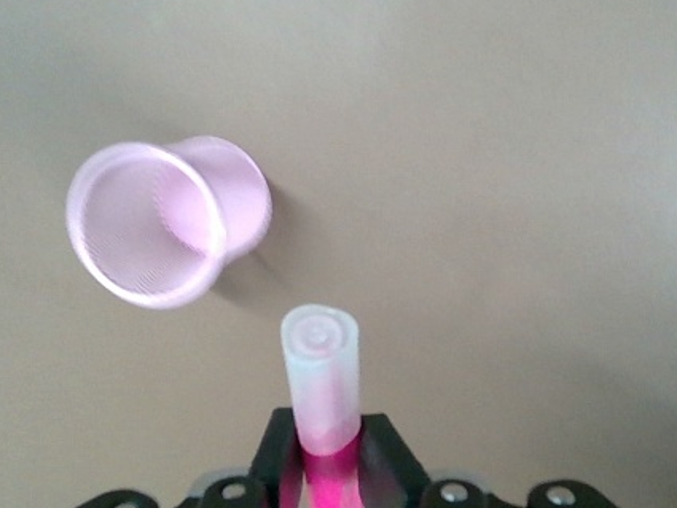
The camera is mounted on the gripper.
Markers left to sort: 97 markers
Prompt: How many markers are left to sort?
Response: There are 97 markers left to sort.

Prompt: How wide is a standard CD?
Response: About 12 cm

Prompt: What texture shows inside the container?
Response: A fine mesh-like pattern

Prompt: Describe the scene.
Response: A black gripper holds a bright pink object with a pale, translucent end, which looks like a marker. A light pink cup-like container sits nearby on a plain beige-grey surface.

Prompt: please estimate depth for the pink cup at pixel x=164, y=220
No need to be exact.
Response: Approximately 42 cm.

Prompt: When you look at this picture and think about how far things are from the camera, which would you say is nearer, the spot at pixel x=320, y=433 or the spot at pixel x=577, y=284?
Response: The spot at pixel x=320, y=433.

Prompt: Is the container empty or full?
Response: Empty

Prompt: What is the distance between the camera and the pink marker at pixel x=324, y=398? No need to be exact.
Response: Approximately 13 cm.

